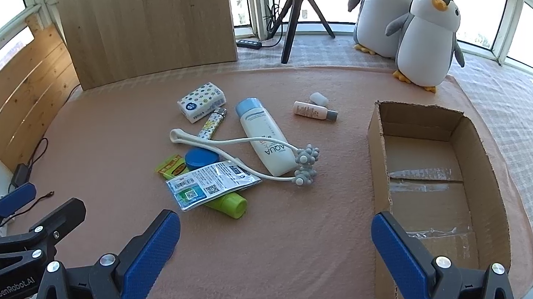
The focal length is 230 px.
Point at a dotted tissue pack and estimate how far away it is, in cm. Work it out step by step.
Location: (201, 102)
Edge pixels: (183, 113), (221, 89)
Apparent size = sqrt((221 - 183)^2 + (113 - 89)^2) = 45 px
Real size: about 7.9 cm
Depth = focal length * real size / apparent size = 230 * 7.9 / 45 = 40.4 cm
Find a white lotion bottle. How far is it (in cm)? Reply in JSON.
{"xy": [266, 146], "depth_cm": 30.8}
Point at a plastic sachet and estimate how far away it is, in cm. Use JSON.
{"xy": [211, 183], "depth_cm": 26.8}
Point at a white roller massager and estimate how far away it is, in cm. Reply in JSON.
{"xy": [306, 156], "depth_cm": 26.9}
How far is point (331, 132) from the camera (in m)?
0.345
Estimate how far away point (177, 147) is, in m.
0.351
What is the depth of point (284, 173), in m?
0.297
